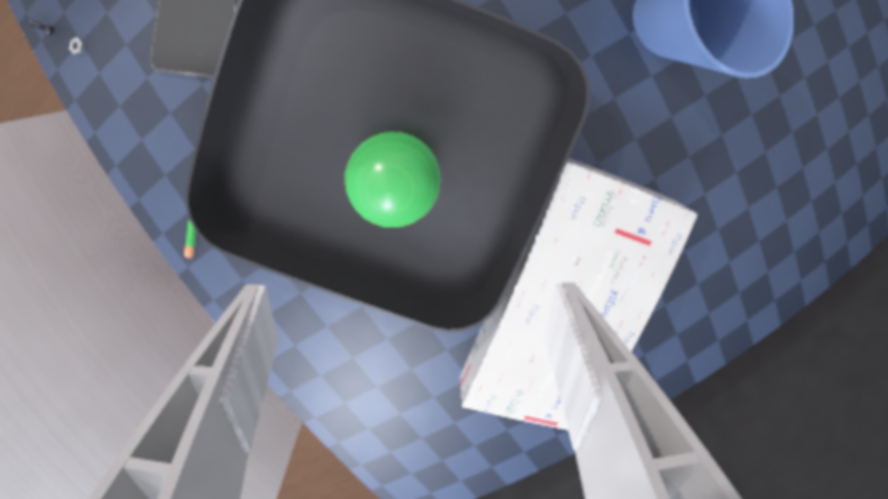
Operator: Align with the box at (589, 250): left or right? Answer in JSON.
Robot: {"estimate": "right"}
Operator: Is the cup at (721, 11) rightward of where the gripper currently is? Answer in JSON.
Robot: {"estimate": true}
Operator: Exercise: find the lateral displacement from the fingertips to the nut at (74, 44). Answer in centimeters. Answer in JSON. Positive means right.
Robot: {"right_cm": -30.0}
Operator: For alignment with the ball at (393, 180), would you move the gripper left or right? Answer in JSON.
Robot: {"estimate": "left"}
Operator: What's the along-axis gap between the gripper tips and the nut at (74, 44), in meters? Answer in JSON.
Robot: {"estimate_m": 0.302}
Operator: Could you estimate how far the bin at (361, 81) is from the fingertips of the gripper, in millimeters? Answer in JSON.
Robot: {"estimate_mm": 281}
